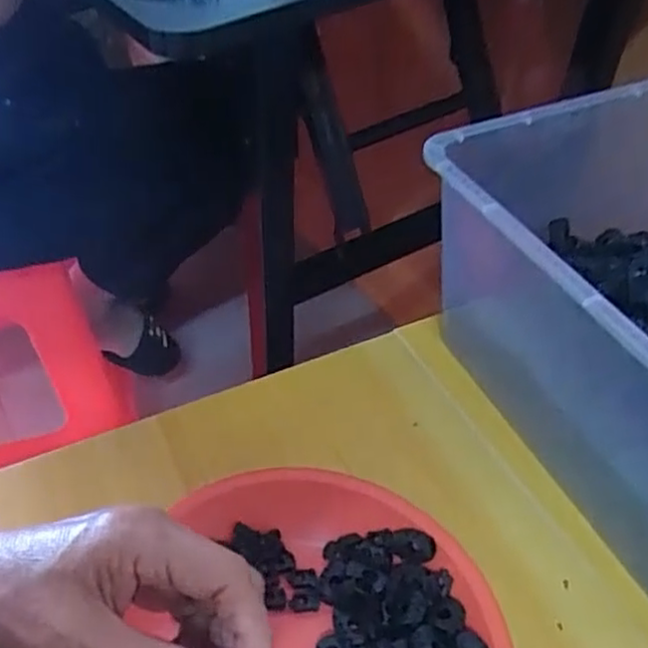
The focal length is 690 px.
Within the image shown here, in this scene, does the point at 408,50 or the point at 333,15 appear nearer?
the point at 333,15

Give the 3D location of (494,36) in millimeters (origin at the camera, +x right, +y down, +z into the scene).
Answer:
(193, -336, 872)

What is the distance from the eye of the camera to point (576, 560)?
0.393 m

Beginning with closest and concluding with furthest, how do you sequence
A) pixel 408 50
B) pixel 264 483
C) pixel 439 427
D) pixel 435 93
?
1. pixel 264 483
2. pixel 439 427
3. pixel 408 50
4. pixel 435 93

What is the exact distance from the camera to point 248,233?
1.010m

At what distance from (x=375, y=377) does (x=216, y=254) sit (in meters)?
0.619

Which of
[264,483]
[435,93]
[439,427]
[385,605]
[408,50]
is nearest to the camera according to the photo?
[385,605]

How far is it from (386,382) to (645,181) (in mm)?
232

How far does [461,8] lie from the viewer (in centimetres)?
56.4

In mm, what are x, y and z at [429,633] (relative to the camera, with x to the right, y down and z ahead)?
(48, 145, 327)

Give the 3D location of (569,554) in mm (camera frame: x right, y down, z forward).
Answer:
(132, 127, 397)

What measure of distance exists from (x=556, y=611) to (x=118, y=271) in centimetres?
63.8

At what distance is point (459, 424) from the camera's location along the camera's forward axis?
45.0 cm

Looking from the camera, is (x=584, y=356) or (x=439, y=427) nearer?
(x=584, y=356)

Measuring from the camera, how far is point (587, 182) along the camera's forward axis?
51.0 centimetres

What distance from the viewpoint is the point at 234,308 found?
4.037 feet

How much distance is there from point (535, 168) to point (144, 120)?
316 mm

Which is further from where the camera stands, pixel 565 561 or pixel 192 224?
pixel 192 224

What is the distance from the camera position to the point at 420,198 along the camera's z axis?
714 millimetres

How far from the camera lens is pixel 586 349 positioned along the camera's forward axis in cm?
37.6

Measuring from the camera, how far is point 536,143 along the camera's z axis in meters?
0.459

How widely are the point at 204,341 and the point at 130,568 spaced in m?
1.029

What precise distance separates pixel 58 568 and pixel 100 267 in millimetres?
630
